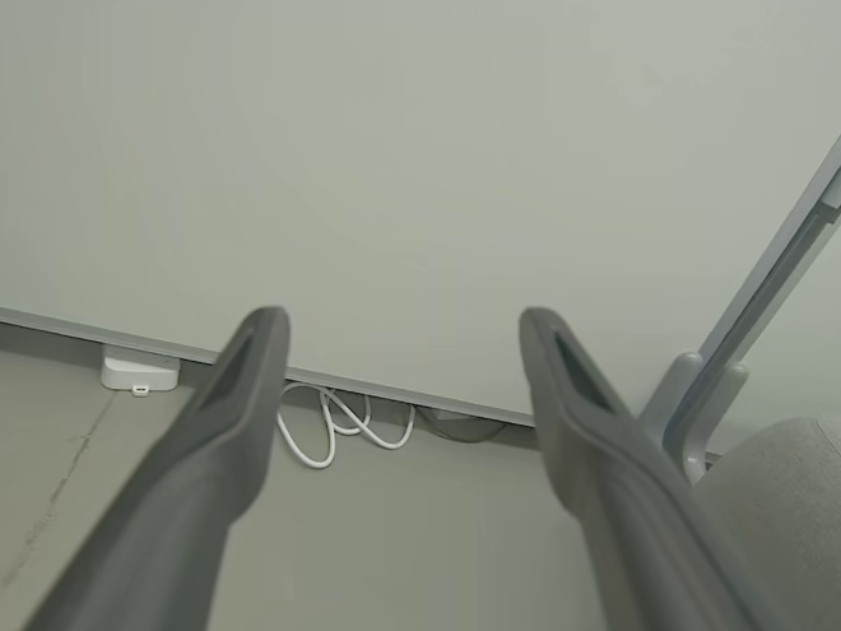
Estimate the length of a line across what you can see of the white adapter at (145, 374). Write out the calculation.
Physical size ≈ 9.1 cm
Endpoints: (102, 366), (177, 381)
Size in pixels = √((177 - 102)² + (381 - 366)²) = 76 px
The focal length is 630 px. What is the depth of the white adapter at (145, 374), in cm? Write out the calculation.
Depth = focal length · physical size / size in pixels = 630 · 9.1 / 76 = 75.4 cm
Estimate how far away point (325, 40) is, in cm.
61.4
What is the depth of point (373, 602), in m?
0.648
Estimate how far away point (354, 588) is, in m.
0.653
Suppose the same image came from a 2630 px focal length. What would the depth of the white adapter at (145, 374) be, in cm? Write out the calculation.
Depth = focal length · physical size / size in pixels = 2630 · 9.1 / 76 = 314.9 cm
